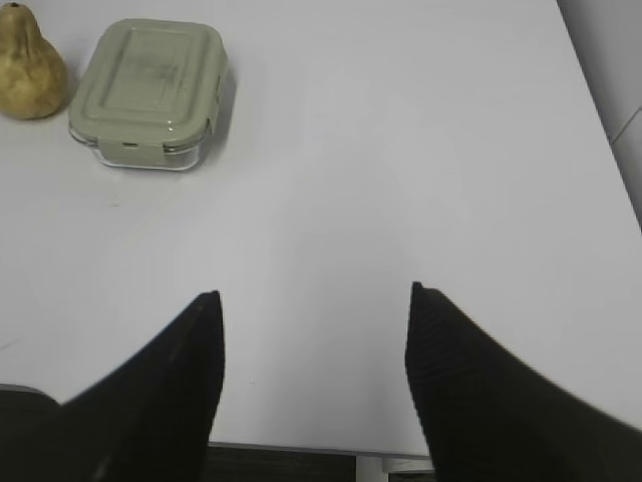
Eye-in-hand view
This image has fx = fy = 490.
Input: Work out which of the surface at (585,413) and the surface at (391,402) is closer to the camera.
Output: surface at (585,413)
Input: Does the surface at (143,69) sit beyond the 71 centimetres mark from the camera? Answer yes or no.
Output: No
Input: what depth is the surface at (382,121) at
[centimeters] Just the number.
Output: 46.7
